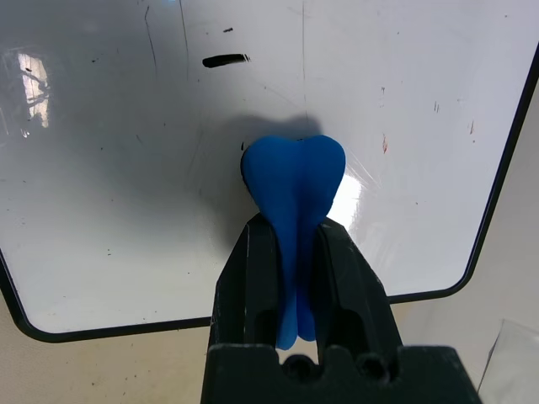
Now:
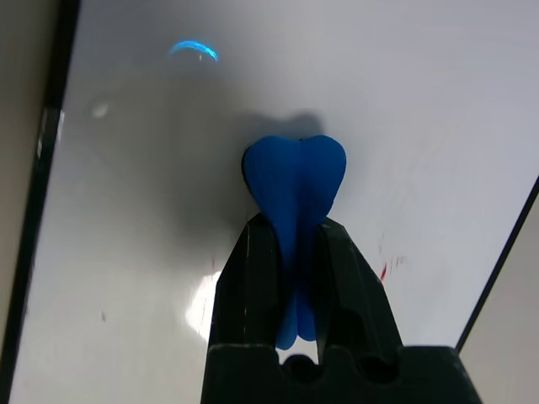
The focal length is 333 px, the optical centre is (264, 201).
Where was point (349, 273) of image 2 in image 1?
on the gripper
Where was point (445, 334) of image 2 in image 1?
[487, 51]
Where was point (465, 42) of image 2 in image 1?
out of view
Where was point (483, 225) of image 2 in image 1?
out of view
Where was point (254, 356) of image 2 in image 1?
on the gripper
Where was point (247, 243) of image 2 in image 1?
on the gripper
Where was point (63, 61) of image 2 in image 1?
out of view
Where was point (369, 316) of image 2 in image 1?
on the gripper
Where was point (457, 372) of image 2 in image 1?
on the gripper
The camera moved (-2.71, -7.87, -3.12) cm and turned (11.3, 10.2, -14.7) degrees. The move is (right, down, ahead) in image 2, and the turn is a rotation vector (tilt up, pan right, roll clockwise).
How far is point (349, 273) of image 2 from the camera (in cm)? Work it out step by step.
Match in image 1: it moves with the camera, so can't triangulate
Estimated depth ~ 8.8 cm
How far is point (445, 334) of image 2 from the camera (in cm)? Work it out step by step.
Match in image 1: (487, 51)
Lens distortion: small
Corrected for the turn = (487, 51) rotated by (-11.3, -10.2, 14.7) degrees = (420, 179)
Disparity in y = 179 - 334 = -155 px
Pixels from centre = 179 - 201 = -22 px
Depth = (focal length * move down - pixels from centre * move ahead) / disparity = (333 * (-7.87) - (-22) * (-3.12)) / (-155) = (-2620.71 - 68.64) / (-155) = -2689.35 / (-155) = 17.4 cm
